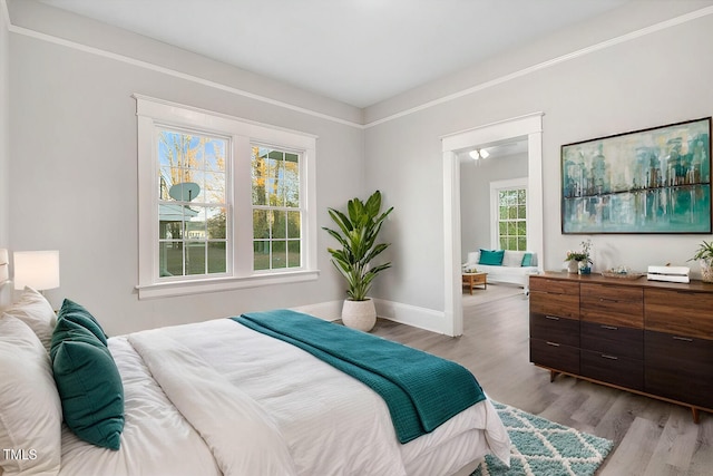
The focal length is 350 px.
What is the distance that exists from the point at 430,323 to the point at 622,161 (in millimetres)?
2684

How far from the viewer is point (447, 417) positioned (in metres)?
1.58

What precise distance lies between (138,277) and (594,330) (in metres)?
4.03

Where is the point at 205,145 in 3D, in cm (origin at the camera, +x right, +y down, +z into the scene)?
(-169, -103, 396)

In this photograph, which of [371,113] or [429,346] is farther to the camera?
[371,113]

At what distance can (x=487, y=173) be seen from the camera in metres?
8.96

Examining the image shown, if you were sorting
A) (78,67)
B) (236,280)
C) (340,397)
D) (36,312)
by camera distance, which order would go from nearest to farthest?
1. (340,397)
2. (36,312)
3. (78,67)
4. (236,280)

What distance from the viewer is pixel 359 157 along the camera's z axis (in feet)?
17.7

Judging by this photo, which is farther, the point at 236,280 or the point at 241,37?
the point at 236,280

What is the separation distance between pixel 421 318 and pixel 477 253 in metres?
4.74

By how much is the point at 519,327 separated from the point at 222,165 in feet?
14.0

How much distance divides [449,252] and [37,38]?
14.5ft

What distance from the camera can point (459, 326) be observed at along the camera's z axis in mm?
4352

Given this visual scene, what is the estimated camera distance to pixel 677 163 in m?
2.72

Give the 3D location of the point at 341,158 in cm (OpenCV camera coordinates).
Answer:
(-22, -115, 515)

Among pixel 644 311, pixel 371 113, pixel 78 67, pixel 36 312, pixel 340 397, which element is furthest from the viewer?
pixel 371 113

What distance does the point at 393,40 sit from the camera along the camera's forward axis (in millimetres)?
3541

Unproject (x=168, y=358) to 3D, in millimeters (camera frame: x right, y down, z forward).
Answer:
(-919, 589, 1733)

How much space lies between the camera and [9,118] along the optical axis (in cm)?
279

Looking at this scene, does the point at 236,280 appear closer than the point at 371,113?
Yes

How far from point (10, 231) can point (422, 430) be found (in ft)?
11.2

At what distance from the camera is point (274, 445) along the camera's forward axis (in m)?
1.19

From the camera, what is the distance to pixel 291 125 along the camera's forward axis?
4.59 m
